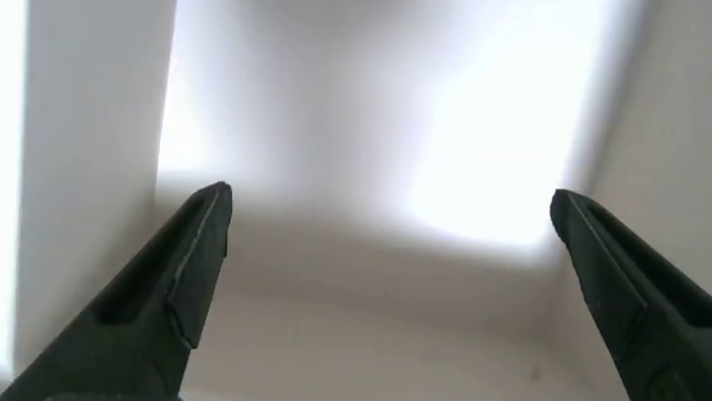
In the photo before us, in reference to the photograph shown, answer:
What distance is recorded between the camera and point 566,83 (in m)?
0.306

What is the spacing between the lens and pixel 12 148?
175mm

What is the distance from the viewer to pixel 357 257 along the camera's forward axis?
34.0cm

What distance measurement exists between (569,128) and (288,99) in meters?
0.213

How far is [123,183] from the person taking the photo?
10.50 inches

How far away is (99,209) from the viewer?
0.810ft

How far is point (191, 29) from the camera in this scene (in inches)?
11.44

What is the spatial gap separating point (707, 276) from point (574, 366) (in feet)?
0.398

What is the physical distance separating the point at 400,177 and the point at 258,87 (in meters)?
0.125

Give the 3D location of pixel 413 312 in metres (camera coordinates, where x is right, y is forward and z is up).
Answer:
(0.047, 0.343, -0.093)

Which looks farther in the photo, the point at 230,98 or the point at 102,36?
the point at 230,98

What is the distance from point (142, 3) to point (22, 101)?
0.106 meters

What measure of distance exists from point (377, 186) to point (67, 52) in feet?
0.683

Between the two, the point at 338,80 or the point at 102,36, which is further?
the point at 338,80

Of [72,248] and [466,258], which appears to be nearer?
[72,248]

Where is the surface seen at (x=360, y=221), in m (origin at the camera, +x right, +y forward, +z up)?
(0.004, 0.335, -0.017)

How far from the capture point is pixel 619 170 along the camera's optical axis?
0.283 m

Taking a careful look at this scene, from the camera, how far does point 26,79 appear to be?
0.172 meters

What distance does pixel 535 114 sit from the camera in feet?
1.031

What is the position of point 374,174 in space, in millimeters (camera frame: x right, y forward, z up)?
(15, 328, 20)

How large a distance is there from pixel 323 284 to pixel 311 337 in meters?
0.059
